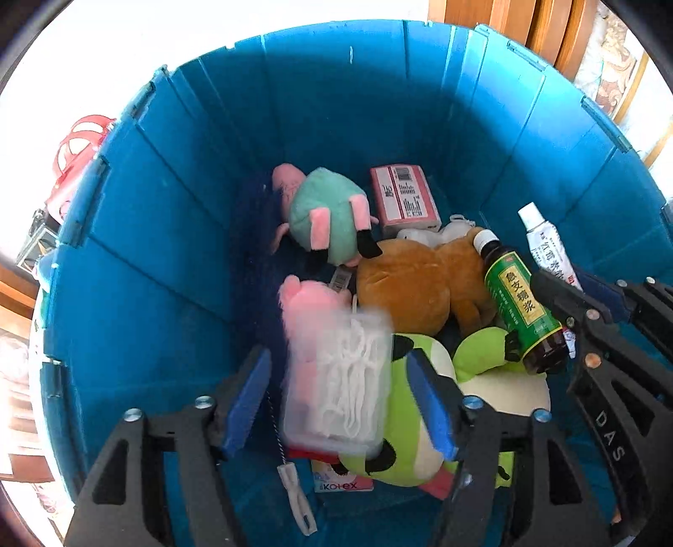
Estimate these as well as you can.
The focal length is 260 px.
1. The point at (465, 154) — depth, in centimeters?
About 28.1 cm
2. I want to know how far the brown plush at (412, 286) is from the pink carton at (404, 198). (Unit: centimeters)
About 13.0 cm
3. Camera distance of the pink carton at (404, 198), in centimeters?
About 30.9 cm
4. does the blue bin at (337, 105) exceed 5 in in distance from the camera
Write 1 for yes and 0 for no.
1
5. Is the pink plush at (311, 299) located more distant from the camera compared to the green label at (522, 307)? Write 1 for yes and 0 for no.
1
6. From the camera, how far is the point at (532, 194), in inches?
About 7.9 in
